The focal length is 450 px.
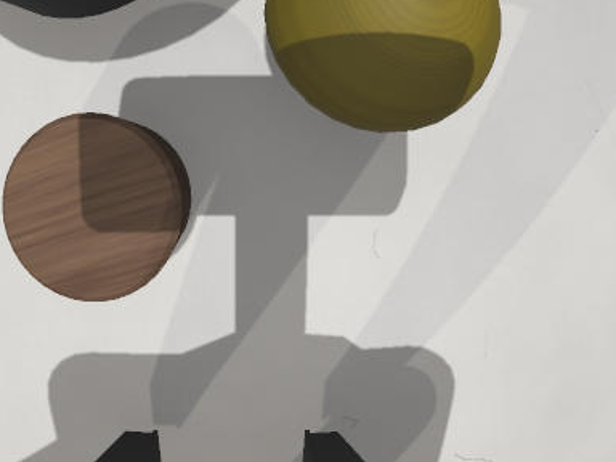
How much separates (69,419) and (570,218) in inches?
5.38

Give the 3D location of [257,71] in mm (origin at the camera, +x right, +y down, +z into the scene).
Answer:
(-10, -32, 88)

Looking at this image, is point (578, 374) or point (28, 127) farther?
point (578, 374)

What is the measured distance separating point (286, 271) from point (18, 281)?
0.06 metres

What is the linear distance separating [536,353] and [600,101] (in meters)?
0.07

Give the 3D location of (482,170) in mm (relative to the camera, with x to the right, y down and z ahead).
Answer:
(41, -14, 100)

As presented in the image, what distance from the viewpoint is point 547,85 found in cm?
10.0

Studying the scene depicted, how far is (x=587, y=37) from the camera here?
0.10 m

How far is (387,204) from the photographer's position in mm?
97

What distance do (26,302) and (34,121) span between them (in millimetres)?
40

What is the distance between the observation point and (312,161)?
0.304ft

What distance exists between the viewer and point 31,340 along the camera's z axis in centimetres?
8.8

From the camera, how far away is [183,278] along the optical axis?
9.2 centimetres

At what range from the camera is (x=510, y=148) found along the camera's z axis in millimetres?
101

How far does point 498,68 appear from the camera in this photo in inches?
3.82
